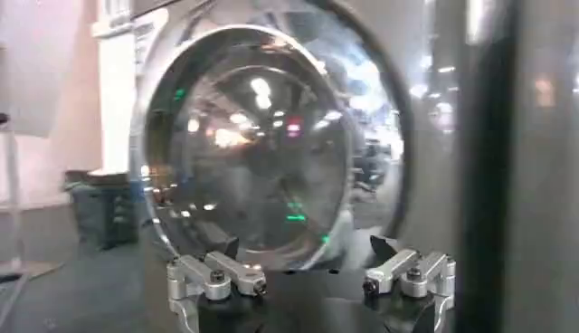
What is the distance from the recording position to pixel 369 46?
1.288 feet

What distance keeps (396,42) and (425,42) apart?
1.40 inches

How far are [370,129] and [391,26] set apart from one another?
0.136 metres

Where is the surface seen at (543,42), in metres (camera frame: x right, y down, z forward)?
(0.274, -0.141, 0.325)

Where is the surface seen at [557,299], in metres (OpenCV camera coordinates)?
(0.281, 0.135, 0.315)

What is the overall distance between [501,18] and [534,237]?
255 mm

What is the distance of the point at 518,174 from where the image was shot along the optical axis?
342 millimetres

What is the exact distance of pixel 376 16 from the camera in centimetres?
39.2

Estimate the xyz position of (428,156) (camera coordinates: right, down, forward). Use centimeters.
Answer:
(17.3, -2.1, 38.1)

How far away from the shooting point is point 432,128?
1.221 feet

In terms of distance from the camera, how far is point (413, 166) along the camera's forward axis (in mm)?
381

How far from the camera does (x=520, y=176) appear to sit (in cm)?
34.1

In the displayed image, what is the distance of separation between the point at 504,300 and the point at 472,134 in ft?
0.664

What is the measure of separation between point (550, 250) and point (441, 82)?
0.221 m

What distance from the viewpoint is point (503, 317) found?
1.161 ft

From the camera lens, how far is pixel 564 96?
0.306 metres

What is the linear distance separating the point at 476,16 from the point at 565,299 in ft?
1.075

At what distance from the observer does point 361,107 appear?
0.390 metres
